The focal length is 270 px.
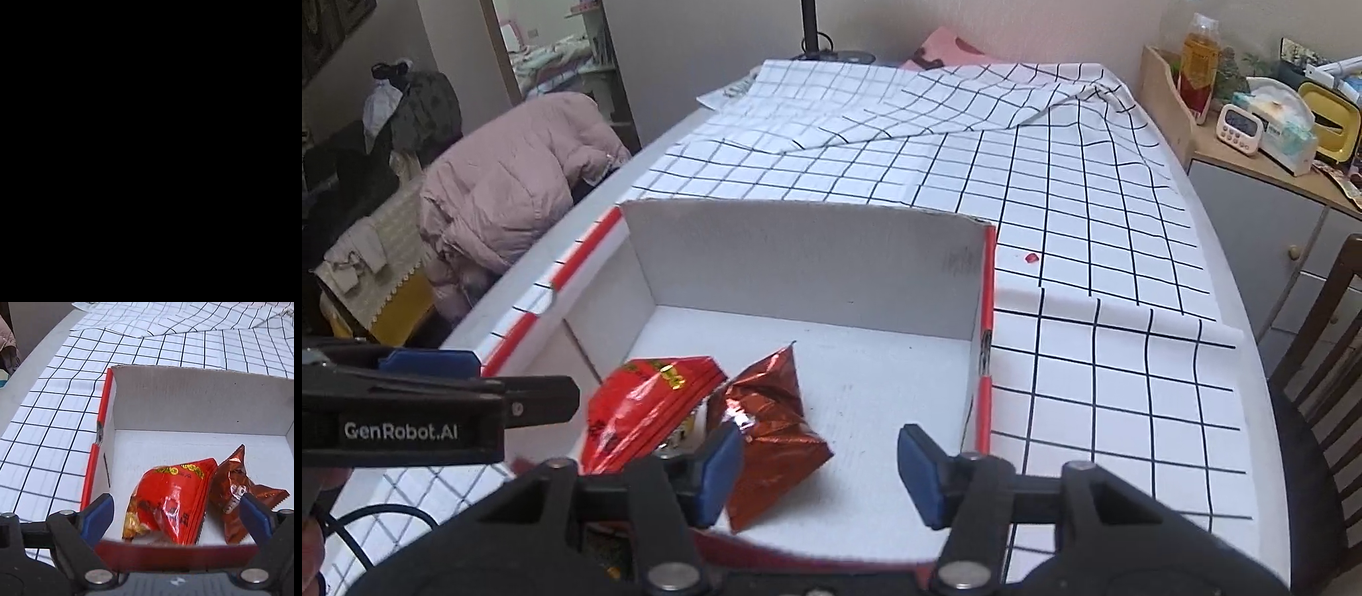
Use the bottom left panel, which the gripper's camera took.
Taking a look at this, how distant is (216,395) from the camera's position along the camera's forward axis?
13.28 inches

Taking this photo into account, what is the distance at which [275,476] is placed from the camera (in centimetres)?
34.3

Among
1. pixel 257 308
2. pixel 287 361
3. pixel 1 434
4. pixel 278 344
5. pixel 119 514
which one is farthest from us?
pixel 257 308

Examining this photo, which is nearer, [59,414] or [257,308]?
[59,414]

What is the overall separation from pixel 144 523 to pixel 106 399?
5.27 inches

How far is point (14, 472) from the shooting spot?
333mm

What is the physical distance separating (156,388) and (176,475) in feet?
0.418

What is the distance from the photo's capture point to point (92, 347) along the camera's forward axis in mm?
536

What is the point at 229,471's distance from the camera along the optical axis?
27.7 cm

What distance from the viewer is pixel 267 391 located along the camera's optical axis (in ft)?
1.073

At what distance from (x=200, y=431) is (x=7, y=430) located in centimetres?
30.1

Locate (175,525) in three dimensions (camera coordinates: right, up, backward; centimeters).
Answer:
(2.4, -6.8, -23.1)

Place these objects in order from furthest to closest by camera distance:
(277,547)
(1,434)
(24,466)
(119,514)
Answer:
(1,434), (24,466), (119,514), (277,547)

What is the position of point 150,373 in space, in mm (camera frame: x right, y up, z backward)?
(3, 91, -315)

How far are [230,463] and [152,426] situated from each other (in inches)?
5.39

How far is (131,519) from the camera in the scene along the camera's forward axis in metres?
0.272

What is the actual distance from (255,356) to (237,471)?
0.385 meters

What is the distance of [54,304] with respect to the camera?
978mm

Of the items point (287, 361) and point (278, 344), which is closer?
point (287, 361)

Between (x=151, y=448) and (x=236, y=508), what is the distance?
5.96 inches

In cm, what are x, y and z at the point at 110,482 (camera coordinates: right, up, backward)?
(-4.6, -4.1, -32.5)

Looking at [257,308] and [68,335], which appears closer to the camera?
[68,335]

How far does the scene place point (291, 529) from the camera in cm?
8.0
